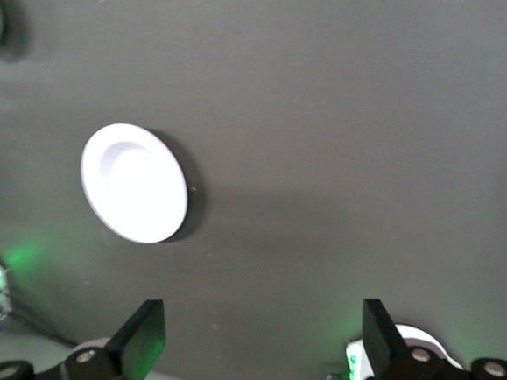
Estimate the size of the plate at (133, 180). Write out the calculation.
Real size ≈ 22.0 cm
Opposite edges: (105, 126), (162, 240)
Apparent size = sqrt((162 - 105)^2 + (240 - 126)^2) = 127 px
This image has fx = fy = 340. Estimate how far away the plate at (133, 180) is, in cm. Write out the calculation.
Distance = focal length * real size / apparent size = 340 * 22.0 / 127 = 58.9 cm
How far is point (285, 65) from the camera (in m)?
0.479
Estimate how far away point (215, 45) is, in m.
0.500
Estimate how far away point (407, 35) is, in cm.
42.0
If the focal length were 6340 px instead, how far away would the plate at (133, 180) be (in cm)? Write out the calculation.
Distance = focal length * real size / apparent size = 6340 * 22.0 / 127 = 1098.3 cm
